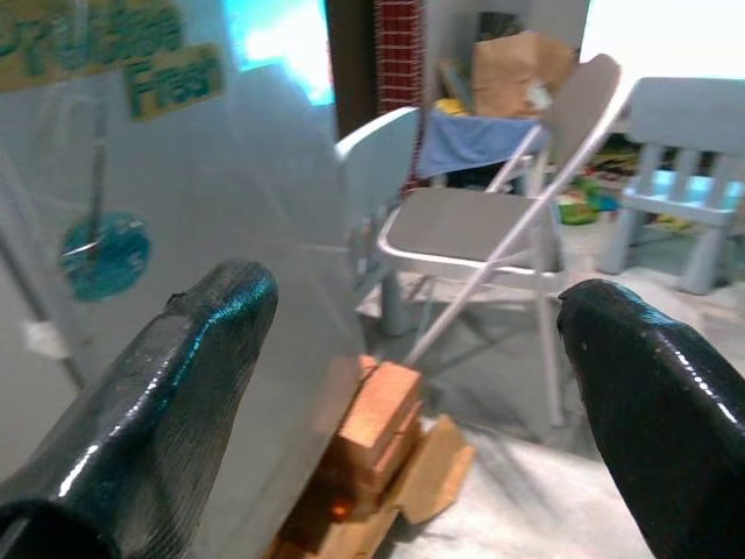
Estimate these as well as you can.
Query: How about the round blue sticker at pixel (105, 255), does it exceed 6 inches across? Reply YES or NO.
Result: NO
Query: Let me know the depth of the round blue sticker at pixel (105, 255). No need to be exact. Tell me briefly.
Result: The depth of the round blue sticker at pixel (105, 255) is 14 inches.
